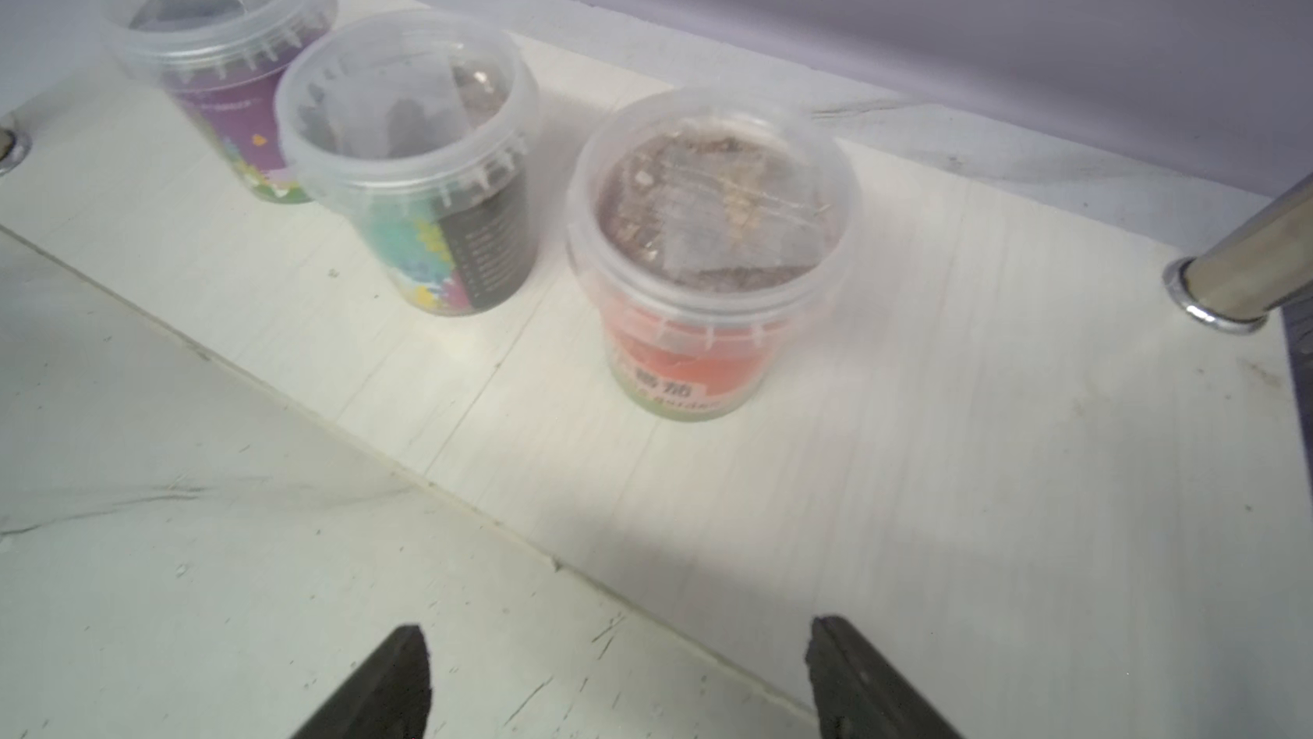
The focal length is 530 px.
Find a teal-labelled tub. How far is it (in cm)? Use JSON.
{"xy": [411, 160], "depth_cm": 12.6}
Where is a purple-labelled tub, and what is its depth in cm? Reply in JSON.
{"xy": [216, 30], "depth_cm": 15.5}
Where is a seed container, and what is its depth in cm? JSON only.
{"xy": [709, 258], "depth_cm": 12.1}
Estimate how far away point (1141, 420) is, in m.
0.17
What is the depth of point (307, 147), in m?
0.13
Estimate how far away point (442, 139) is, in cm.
14.1
